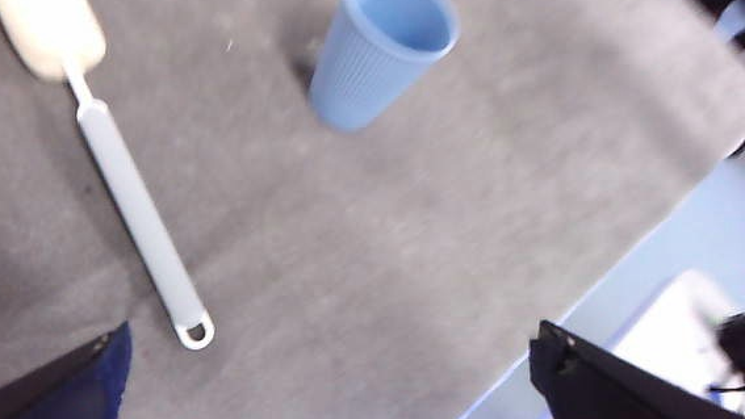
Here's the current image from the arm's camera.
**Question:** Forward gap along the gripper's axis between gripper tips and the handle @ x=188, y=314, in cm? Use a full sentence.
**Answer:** The forward distance from the fingertips along the approach axis to the handle @ x=188, y=314 is 19.0 centimeters.

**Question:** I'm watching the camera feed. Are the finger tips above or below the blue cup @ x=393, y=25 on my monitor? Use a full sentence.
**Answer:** The finger tips appear below the blue cup @ x=393, y=25 in the picture.

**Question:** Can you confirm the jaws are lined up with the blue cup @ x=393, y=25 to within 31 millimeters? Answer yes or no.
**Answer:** no

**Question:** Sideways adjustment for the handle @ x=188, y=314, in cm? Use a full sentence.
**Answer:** The left/right gap between the gripper fingers and the handle @ x=188, y=314 measures 8.4 centimeters to the left.

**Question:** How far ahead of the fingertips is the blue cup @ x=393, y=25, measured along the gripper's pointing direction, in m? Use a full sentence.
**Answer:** Counting only the direction the gripper points, the blue cup @ x=393, y=25 is ahead of the jaw tips by 0.329 meters.

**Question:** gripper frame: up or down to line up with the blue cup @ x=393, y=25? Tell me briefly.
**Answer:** Move the gripper up.

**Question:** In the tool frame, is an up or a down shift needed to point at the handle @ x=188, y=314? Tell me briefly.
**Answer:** It's down.

